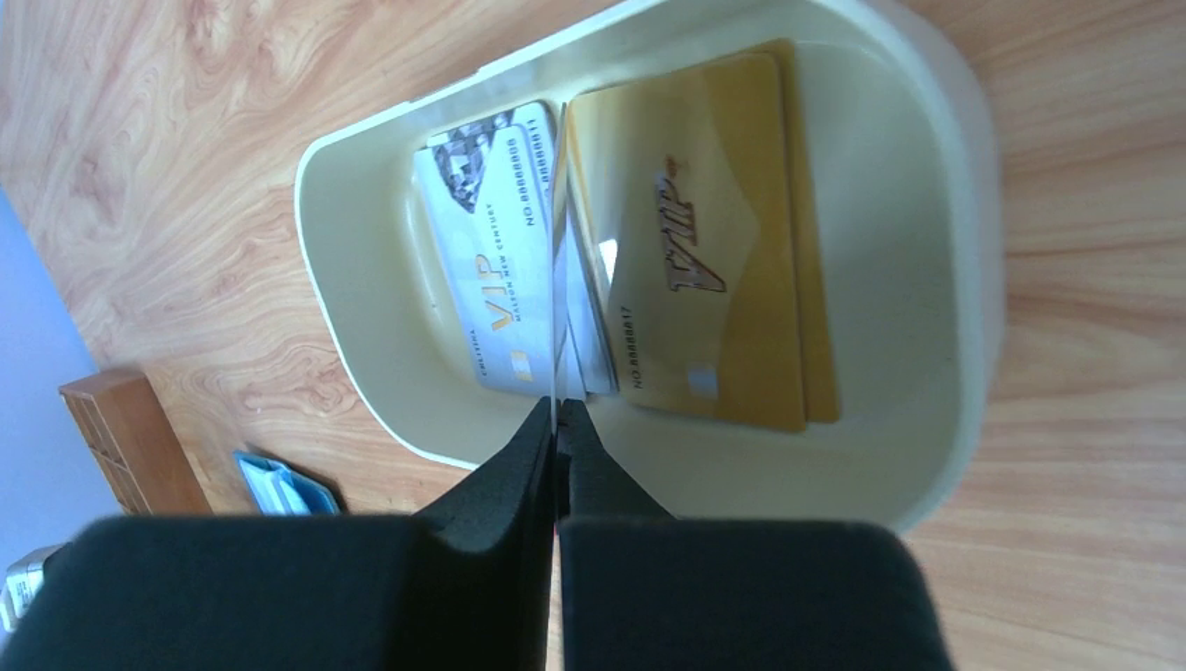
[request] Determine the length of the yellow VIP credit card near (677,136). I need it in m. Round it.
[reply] 0.09 m.
